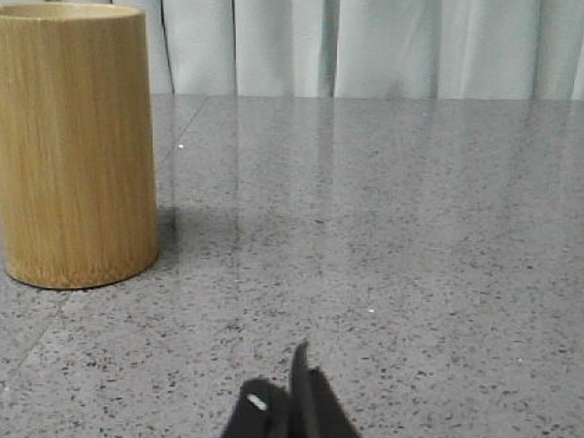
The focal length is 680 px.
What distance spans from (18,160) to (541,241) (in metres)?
0.289

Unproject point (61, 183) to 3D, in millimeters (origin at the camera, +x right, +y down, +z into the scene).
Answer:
(-108, -16, 318)

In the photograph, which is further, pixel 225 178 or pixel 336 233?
pixel 225 178

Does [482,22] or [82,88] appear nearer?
[82,88]

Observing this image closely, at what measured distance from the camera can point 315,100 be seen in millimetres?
751

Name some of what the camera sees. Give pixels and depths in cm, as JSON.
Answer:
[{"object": "bamboo holder", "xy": [71, 146], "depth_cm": 31.3}]

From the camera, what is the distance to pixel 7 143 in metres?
0.315

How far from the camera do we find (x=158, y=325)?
1.019 ft

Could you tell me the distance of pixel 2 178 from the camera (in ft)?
1.071

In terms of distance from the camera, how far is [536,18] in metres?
0.711

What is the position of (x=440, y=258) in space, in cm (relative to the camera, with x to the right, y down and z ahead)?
(8.2, 2.2, 38.2)

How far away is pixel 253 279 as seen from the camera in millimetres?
355

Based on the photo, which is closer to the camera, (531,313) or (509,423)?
(509,423)

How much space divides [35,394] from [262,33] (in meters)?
0.550

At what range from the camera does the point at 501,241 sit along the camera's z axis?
403mm

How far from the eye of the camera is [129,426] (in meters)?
0.245

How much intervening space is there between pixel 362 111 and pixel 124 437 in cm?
51.8

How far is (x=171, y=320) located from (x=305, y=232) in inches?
4.93
